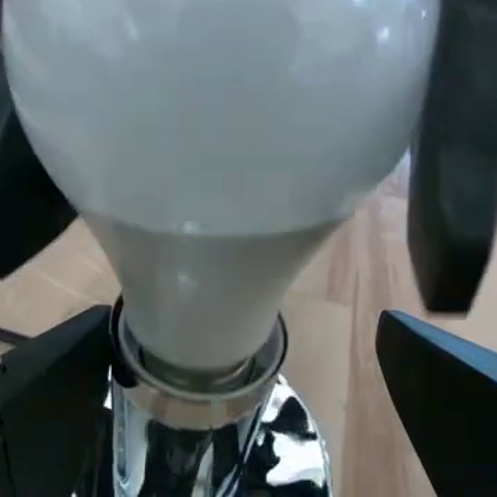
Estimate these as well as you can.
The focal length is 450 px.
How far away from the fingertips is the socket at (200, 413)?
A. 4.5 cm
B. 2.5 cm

B

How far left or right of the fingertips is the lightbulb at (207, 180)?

left 1.0 cm

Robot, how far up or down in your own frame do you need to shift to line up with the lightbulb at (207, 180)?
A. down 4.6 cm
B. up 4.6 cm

B

